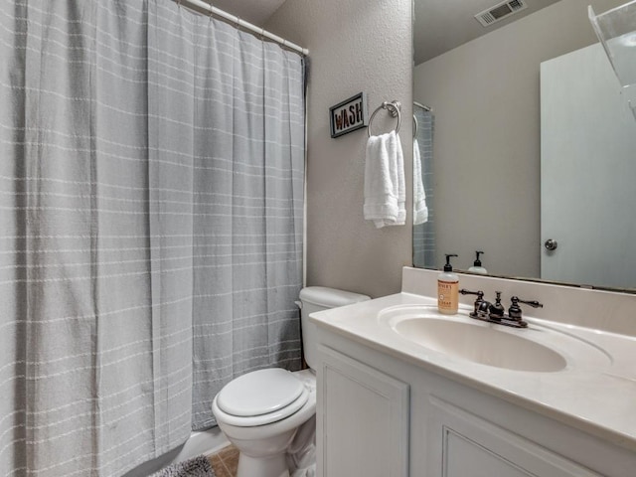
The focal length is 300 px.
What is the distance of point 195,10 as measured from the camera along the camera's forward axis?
4.76ft

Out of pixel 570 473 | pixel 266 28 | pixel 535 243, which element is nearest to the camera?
pixel 570 473

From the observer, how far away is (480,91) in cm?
103

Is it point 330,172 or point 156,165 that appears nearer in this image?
point 156,165

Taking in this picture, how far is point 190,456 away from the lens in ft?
4.57

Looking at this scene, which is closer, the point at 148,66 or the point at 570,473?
the point at 570,473

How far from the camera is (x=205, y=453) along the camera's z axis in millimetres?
1442

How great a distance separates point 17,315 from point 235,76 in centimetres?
132

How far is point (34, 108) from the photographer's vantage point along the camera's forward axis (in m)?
1.01

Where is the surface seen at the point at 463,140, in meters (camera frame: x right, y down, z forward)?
(0.53, -0.36, 1.09)

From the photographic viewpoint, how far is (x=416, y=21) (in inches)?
46.7

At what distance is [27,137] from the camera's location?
1.00m

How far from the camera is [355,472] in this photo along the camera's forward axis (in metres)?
0.81

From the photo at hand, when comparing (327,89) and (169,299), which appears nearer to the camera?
(169,299)

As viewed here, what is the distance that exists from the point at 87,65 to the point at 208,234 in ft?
2.50

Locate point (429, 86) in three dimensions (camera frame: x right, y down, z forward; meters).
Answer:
(0.44, -0.59, 1.16)

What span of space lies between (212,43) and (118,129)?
615mm

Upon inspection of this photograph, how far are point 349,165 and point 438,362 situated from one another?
1064 millimetres

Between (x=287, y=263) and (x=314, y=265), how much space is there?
16cm

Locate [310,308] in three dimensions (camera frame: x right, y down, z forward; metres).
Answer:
(-0.04, 0.35, 1.47)

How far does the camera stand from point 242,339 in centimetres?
153

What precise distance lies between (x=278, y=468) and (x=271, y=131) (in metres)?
1.57

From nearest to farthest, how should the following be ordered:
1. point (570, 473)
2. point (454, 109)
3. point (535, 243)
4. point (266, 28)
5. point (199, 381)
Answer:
point (570, 473)
point (535, 243)
point (454, 109)
point (199, 381)
point (266, 28)
